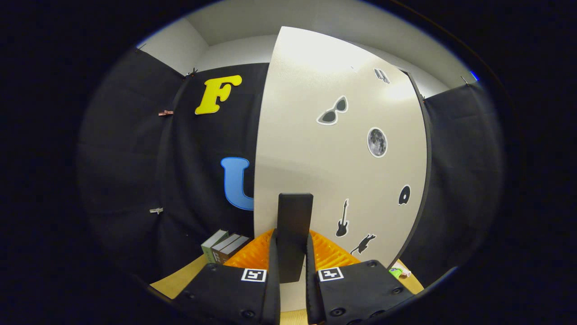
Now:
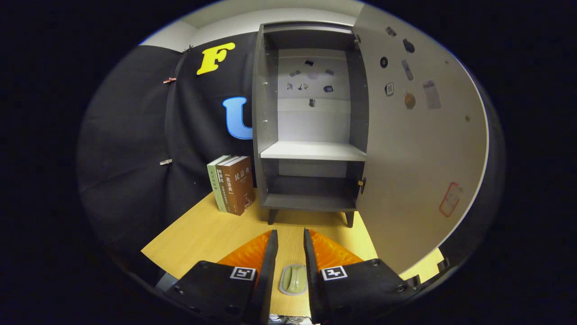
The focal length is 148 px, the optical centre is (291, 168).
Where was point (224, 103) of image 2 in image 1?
[223, 162]
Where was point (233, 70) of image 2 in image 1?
[236, 116]
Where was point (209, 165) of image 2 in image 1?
[203, 245]
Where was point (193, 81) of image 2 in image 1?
[190, 123]
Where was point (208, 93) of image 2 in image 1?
[205, 144]
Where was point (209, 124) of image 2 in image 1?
[205, 181]
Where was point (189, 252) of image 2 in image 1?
out of view
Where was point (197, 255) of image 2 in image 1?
out of view
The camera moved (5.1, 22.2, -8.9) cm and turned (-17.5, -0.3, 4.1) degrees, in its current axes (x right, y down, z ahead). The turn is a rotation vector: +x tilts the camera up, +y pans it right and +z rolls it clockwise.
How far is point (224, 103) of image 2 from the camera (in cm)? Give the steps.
In image 1: (223, 162)
Lens distortion: too large to triangulate
Depth ≈ 75.4 cm
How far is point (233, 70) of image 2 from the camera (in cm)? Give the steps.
In image 1: (236, 116)
Lens distortion: too large to triangulate
Depth ≈ 67.7 cm
